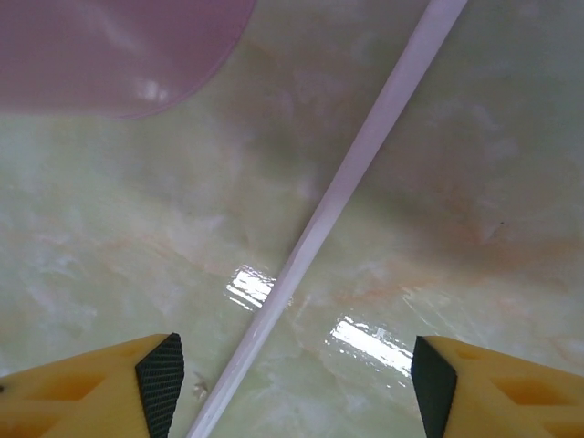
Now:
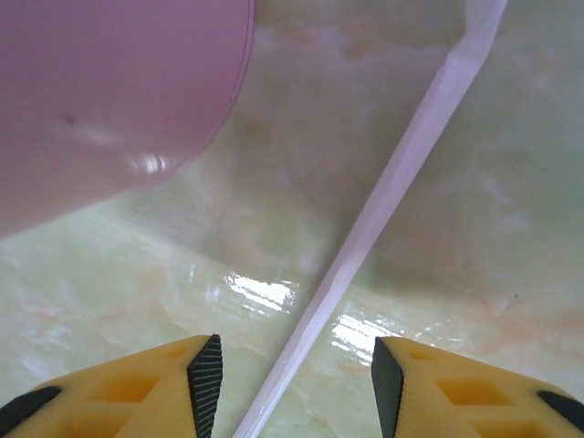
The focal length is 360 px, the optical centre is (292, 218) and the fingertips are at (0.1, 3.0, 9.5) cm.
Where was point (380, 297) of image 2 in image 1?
[371, 225]
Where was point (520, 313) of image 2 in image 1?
[505, 240]
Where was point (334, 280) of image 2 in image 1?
[326, 209]
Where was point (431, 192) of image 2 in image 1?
[422, 117]
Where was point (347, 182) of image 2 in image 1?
[344, 107]
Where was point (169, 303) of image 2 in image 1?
[174, 232]
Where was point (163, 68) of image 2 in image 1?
out of view
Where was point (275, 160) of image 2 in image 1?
[278, 87]
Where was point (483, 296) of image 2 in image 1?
[470, 222]
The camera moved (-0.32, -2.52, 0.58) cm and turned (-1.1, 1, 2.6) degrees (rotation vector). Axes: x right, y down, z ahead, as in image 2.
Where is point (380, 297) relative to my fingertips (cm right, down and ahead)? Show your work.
Match in image 1: (371, 225)
Lens distortion: small
Without the rotation = (371, 225) rotated by (1.1, -1, -2.6) degrees = (365, 215)
Parallax in y = 215 - 297 = -82 px
Pixels from centre = 215 - 218 = -3 px
Depth = (focal length · move down - pixels from centre · move ahead) / parallax = (360 · (-2.52) - (-3) · 0.58) / (-82) = (-907.2 - (-1.74)) / (-82) = -905.46 / (-82) = 11.0 cm
Right of the camera = (x - centre x) · depth / focal length = (380 - 292) · 11.0 / 360 = 2.7 cm
Down from the camera = (y - centre y) · depth / focal length = (297 - 218) · 11.0 / 360 = 2.4 cm
Offset = (right, down, depth) - fingertips = (2.7, 2.4, 11.0) - (0.1, 3.0, 9.5) = (2.6, -0.6, 1.5) cm
Between the fingers? no
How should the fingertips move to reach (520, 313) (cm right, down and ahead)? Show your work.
Match in image 1: (505, 240)
Lens distortion: small
Without the rotation = (505, 240) rotated by (1.1, -1, -2.6) degrees = (497, 223)
Parallax in y = 223 - 313 = -90 px
Pixels from centre = 223 - 218 = 5 px
Depth = (focal length · move down - pixels from centre · move ahead) / parallax = (360 · (-2.52) - 5 · 0.58) / (-90) = (-907.2 - 2.9) / (-90) = -910.1 / (-90) = 10.1 cm
Right of the camera = (x - centre x) · depth / focal length = (520 - 292) · 10.1 / 360 = 6.4 cm
Down from the camera = (y - centre y) · depth / focal length = (313 - 218) · 10.1 / 360 = 2.7 cm
Offset = (right, down, depth) - fingertips = (6.4, 2.7, 10.1) - (0.1, 3.0, 9.5) = (6.3, -0.3, 0.6) cm
Between the fingers? no
